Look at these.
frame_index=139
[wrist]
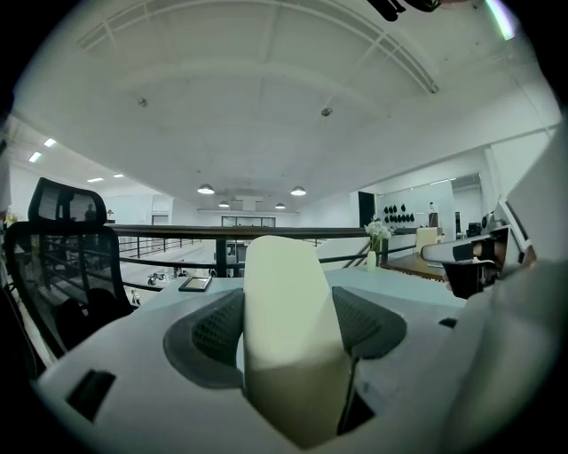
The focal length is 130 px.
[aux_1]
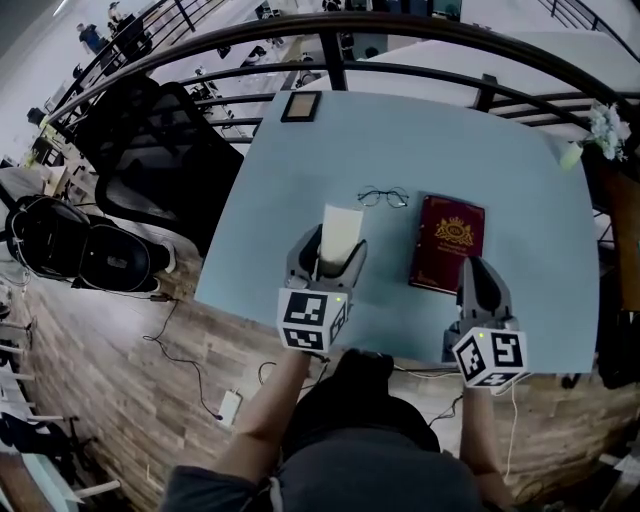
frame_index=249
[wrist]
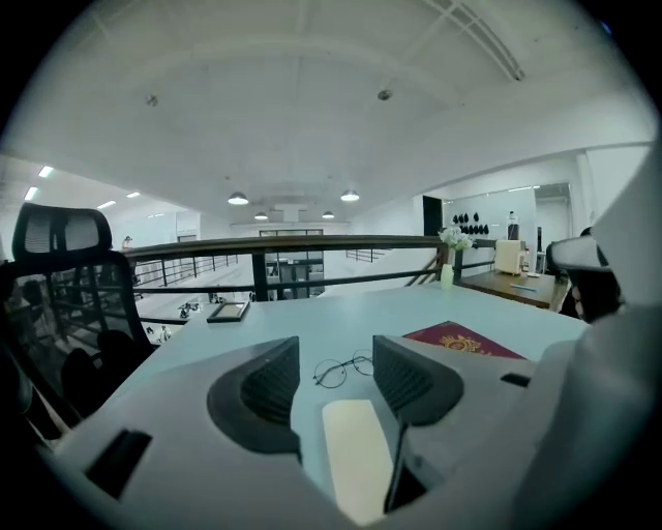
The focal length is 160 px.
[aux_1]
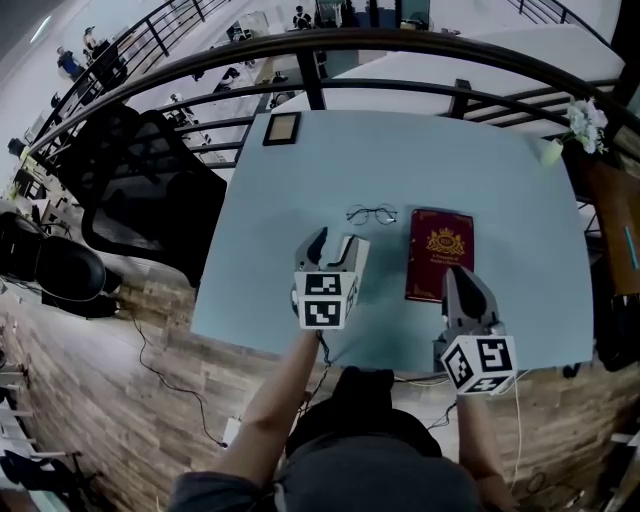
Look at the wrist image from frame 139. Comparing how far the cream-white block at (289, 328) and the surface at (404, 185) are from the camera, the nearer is the cream-white block at (289, 328).
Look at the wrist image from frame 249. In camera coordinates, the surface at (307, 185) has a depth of 480 cm.
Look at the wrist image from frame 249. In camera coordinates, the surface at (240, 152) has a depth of 288 cm.
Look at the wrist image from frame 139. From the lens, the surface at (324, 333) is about 7 cm away.
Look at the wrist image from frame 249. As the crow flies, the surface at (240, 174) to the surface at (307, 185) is 209 cm.
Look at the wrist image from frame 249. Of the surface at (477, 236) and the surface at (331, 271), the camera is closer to the surface at (477, 236).
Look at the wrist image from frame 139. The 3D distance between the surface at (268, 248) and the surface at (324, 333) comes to 7 cm.
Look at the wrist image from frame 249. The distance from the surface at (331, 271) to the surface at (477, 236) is 572 cm.
